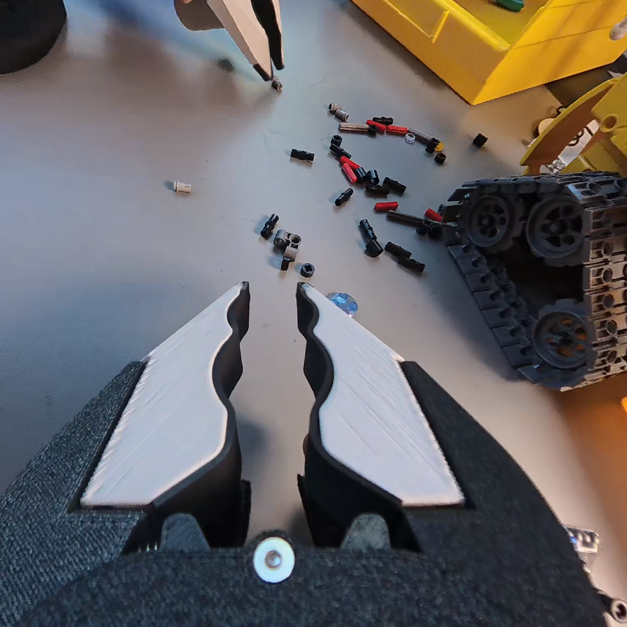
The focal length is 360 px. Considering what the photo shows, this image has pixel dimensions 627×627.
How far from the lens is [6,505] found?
0.183 ft

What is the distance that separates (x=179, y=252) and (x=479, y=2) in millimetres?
509

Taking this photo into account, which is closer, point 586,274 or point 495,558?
point 495,558

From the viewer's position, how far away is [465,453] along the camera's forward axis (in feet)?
0.24

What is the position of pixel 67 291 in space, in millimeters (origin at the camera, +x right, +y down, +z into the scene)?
(-120, -11, 166)

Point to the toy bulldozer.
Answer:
(577, 265)

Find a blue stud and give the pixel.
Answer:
(343, 303)

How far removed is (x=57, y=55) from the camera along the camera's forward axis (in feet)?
0.80

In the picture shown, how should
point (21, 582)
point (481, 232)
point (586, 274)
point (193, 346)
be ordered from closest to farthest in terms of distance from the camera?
point (21, 582) → point (193, 346) → point (586, 274) → point (481, 232)

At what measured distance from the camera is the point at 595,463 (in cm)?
19.9

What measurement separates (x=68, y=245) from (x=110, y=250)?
0.02 metres

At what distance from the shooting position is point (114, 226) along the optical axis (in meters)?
0.19

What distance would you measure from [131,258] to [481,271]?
0.678 ft

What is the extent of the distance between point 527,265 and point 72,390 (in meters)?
0.26

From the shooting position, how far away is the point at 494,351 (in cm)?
21.8

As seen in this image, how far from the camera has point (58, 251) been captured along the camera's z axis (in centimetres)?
17.5

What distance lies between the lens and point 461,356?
210 mm

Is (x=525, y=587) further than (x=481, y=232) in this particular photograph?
No

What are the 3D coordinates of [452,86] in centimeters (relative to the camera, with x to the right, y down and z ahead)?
(12.3, -20.5, 35.0)
